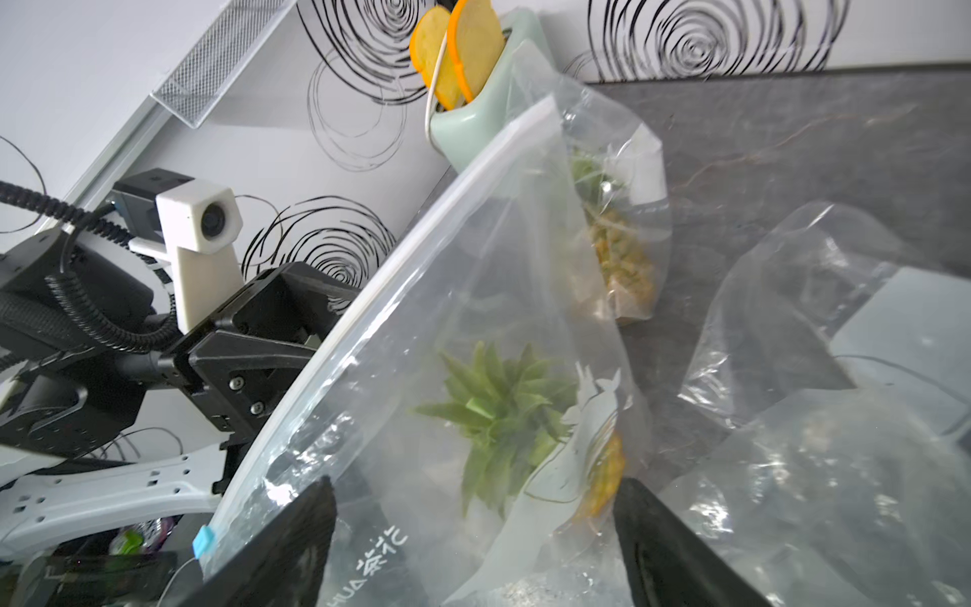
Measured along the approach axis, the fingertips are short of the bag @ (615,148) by 297 millimetres.
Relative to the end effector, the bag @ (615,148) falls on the right.
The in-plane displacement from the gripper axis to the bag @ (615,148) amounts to 133 millimetres to the right and 65 millimetres up.
